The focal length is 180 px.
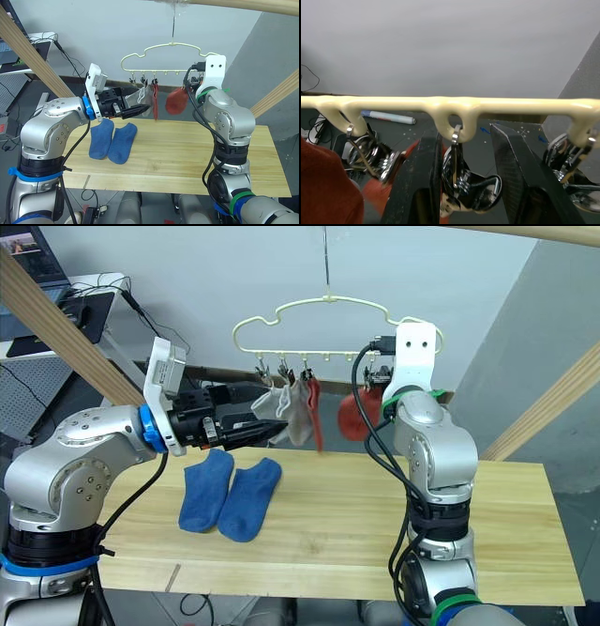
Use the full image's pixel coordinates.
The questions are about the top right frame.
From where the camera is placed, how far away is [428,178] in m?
0.062

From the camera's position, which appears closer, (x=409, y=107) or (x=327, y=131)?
(x=409, y=107)

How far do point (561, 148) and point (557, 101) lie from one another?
2.4 centimetres

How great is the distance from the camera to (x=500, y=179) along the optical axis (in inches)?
3.19

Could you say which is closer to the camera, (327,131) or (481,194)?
(481,194)

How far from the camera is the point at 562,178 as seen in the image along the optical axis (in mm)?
81

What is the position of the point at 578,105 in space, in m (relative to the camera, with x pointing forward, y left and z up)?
(0.068, -0.048, 0.003)

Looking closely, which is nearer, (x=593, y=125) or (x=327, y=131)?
(x=593, y=125)

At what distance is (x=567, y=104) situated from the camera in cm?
6.8

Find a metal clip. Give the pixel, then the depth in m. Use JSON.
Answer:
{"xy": [459, 175], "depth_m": 0.086}

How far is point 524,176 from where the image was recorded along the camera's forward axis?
0.062m

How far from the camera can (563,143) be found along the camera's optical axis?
0.080 m

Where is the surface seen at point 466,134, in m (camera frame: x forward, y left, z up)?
(0.081, -0.007, -0.010)

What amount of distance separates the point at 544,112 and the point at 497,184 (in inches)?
1.44

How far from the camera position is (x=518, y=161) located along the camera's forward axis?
67 millimetres

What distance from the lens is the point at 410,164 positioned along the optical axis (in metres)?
0.068

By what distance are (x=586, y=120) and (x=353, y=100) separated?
0.324 feet
